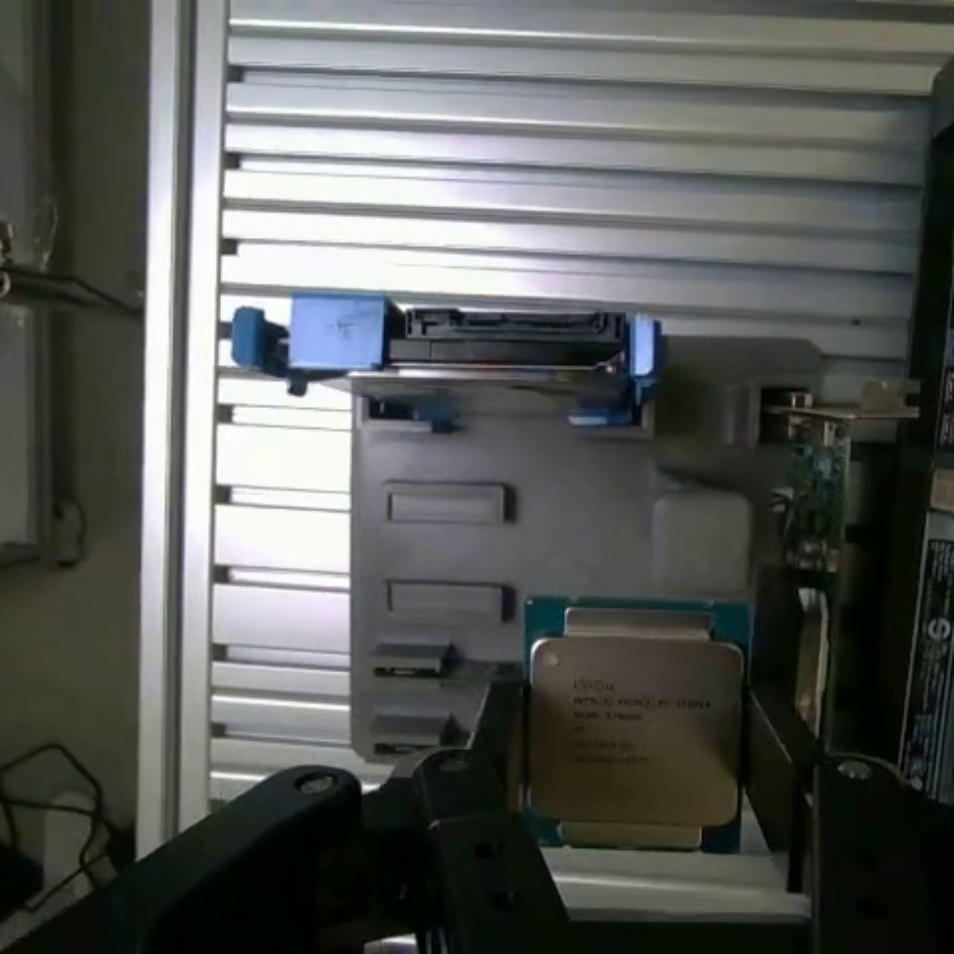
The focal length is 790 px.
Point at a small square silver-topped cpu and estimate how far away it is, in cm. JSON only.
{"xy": [635, 736], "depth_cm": 14.1}
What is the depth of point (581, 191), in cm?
36.2
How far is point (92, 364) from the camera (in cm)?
119.5
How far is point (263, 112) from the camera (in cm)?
36.6
